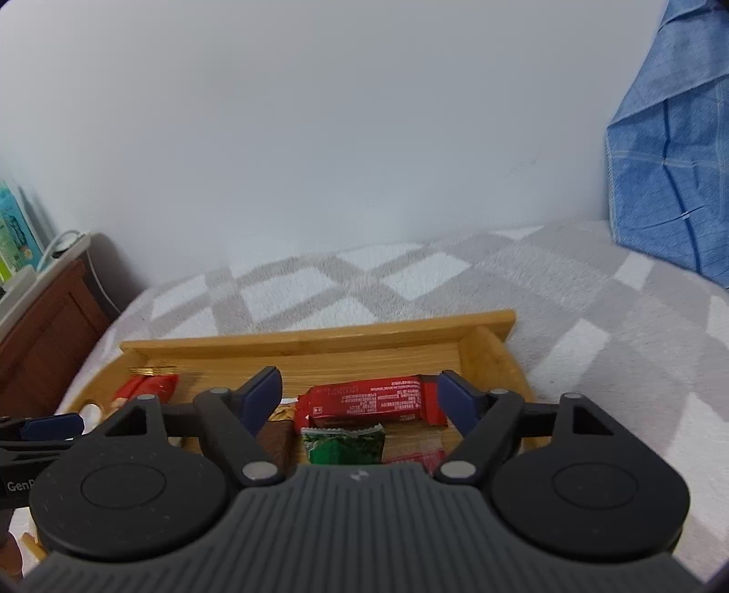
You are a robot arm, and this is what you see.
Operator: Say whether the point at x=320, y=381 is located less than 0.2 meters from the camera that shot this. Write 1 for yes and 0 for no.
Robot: 0
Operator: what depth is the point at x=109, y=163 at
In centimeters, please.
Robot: The point at x=109, y=163 sits about 39.7 centimeters away.
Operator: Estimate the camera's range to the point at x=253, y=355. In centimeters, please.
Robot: I'd estimate 27.3 centimeters.
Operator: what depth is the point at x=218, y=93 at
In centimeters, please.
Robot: 34.5 centimeters from the camera.
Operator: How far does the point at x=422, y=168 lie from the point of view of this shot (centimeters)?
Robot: About 39.8 centimeters from the camera.
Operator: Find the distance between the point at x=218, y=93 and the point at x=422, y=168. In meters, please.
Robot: Just about 0.276 meters.
